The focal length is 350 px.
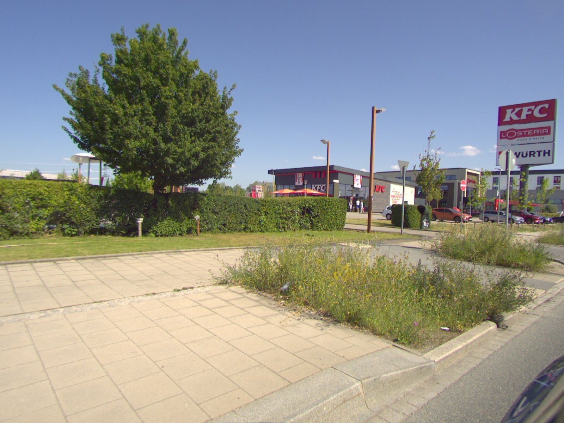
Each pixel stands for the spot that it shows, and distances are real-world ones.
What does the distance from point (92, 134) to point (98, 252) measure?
3.88 meters

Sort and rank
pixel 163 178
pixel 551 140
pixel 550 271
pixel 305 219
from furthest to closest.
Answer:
pixel 551 140, pixel 305 219, pixel 163 178, pixel 550 271

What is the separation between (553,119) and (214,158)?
7004cm

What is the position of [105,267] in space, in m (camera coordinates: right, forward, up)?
(-3.06, 5.93, -0.93)

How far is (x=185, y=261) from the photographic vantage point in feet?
22.6

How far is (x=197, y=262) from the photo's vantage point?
269 inches

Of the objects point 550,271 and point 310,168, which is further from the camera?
point 310,168

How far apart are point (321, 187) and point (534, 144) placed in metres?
38.7

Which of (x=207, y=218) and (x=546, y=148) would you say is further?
(x=546, y=148)

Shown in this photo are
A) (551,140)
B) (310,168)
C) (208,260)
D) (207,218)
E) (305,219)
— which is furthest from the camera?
(551,140)

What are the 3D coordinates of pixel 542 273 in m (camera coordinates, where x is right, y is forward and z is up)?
(5.92, 8.32, -1.35)

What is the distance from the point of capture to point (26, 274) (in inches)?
203

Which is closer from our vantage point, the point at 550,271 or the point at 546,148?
the point at 550,271

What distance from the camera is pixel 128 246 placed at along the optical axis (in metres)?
7.83

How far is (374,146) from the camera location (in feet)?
55.7

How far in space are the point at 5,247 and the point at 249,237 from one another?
21.0 ft

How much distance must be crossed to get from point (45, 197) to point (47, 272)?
176 inches

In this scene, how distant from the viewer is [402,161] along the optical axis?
16.0 metres

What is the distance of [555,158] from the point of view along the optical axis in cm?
6041

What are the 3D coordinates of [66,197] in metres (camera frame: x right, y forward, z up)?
(-5.81, 9.11, 0.35)

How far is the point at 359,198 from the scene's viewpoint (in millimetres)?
53223

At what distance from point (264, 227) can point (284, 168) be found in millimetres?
45218

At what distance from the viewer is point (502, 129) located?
65255 mm
